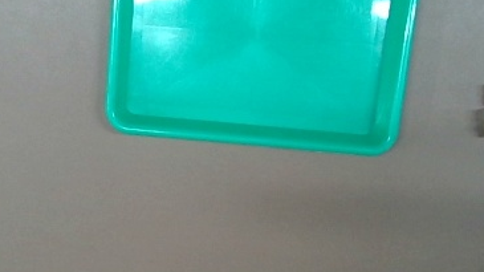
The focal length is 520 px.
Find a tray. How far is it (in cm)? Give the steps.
Pixel: (261, 28)
Opposite edges: (111, 18), (410, 42)
Size in the image = √((410 − 111)² + (42 − 18)²) = 300 px
True size ≈ 33.5 cm
Depth = focal length × true size / size in the image = 520 × 33.5 / 300 = 58.1 cm
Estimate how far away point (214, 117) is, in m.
0.618
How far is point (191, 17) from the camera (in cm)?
59.8
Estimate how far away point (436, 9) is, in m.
0.586
